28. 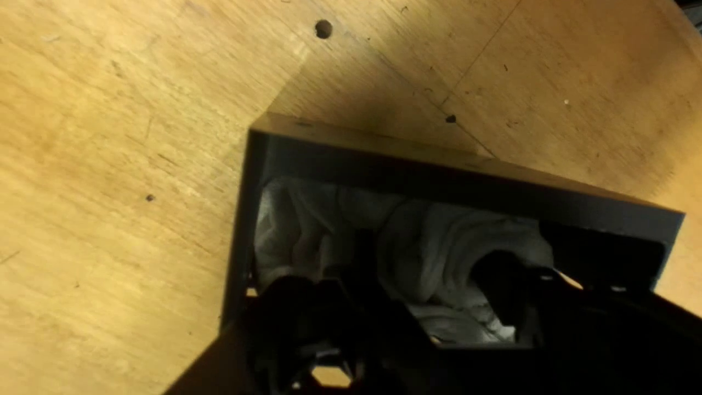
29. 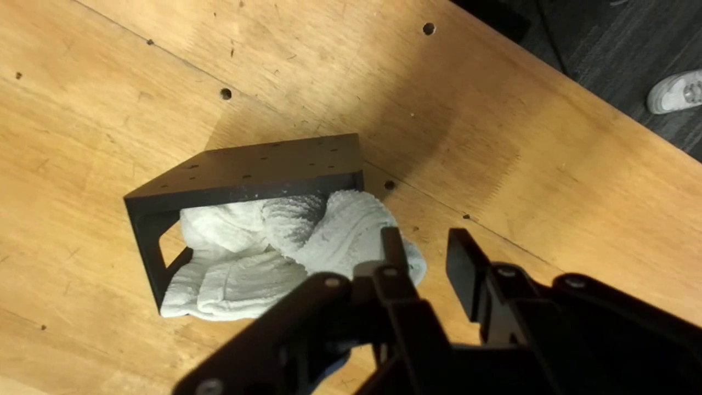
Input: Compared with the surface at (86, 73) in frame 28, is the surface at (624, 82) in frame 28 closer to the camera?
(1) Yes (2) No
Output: 2
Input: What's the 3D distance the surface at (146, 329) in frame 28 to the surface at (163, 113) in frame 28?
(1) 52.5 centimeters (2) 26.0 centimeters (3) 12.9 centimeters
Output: 3
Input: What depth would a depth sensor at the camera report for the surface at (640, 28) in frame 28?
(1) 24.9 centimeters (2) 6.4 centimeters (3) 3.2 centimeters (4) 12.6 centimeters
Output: 1
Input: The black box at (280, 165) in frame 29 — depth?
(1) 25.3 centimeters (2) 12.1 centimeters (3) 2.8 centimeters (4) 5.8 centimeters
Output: 1
